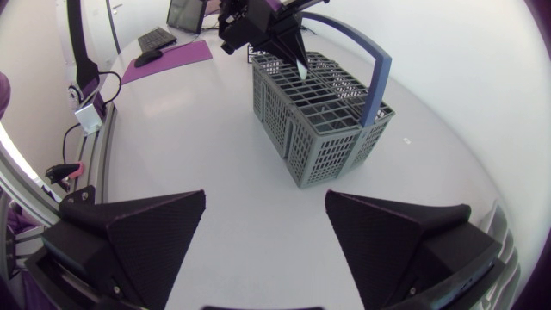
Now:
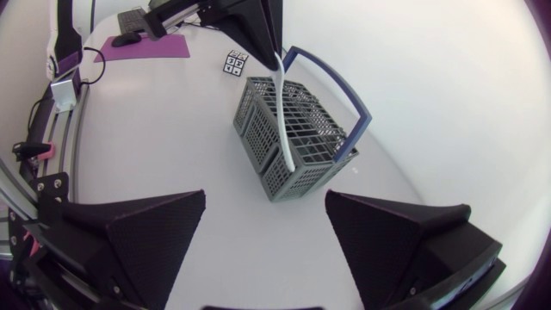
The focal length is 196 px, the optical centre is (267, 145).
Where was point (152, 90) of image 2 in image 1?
[175, 96]
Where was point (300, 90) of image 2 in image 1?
[316, 59]
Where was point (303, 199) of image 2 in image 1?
[340, 180]
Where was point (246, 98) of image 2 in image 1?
[256, 80]
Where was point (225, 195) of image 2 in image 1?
[246, 186]
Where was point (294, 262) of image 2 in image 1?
[325, 258]
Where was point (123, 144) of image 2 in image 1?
[147, 149]
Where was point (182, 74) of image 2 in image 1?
[204, 75]
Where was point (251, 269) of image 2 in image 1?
[271, 266]
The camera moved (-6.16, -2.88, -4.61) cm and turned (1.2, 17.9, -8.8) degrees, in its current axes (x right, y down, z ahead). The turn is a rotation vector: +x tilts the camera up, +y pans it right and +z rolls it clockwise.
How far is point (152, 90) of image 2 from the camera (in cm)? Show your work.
In image 1: (175, 96)
Lens distortion: too large to triangulate
Depth ~ 41.5 cm
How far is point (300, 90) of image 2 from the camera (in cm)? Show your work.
In image 1: (316, 59)
Lens distortion: too large to triangulate
Depth ~ 40.8 cm
